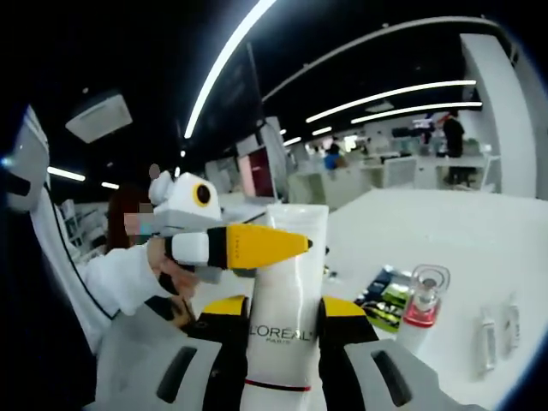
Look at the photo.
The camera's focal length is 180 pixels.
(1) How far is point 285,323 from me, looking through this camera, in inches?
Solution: Maybe 3.4 inches.
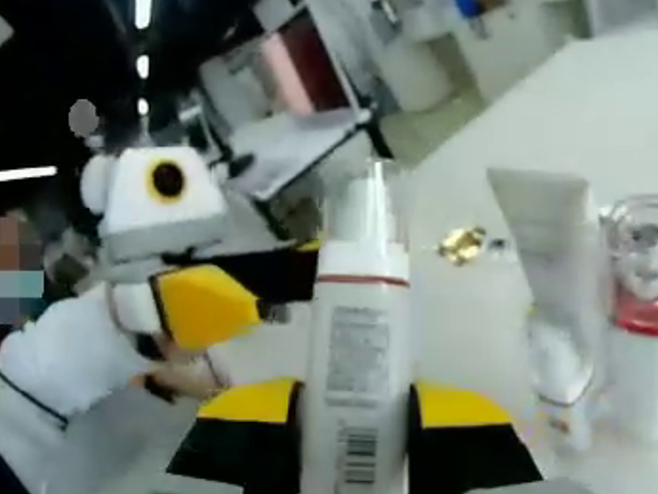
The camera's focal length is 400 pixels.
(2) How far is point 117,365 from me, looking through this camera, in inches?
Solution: Maybe 10.3 inches.
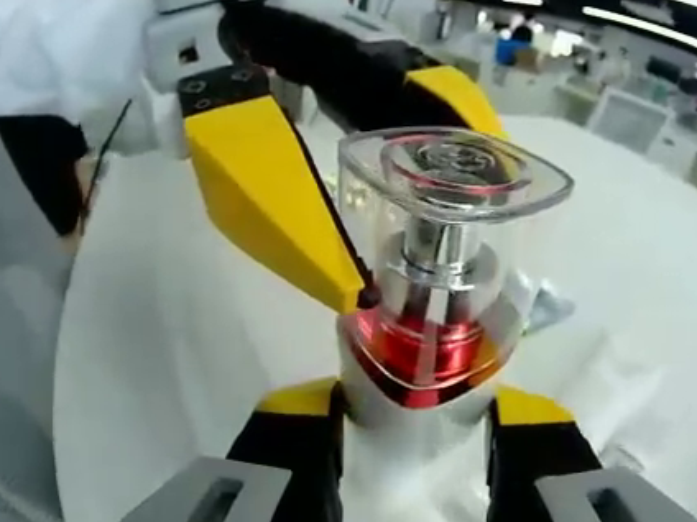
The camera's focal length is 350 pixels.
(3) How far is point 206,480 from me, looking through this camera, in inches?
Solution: Maybe 2.3 inches.
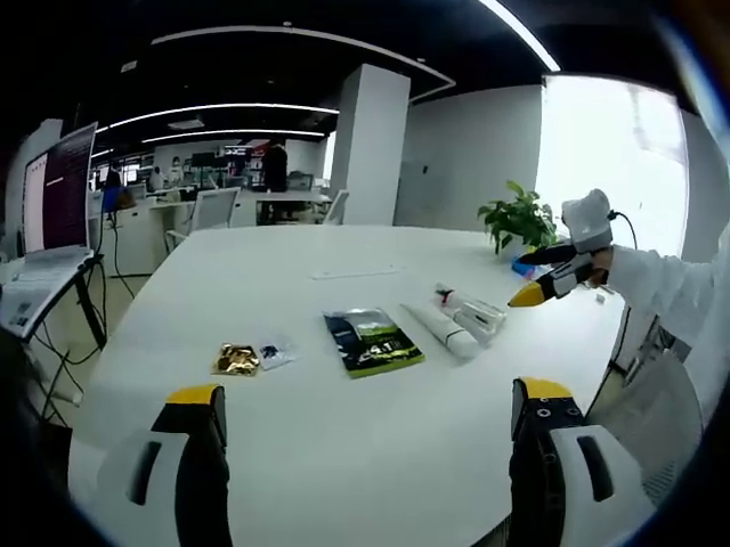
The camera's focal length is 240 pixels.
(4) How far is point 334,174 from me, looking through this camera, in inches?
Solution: Maybe 128.5 inches.
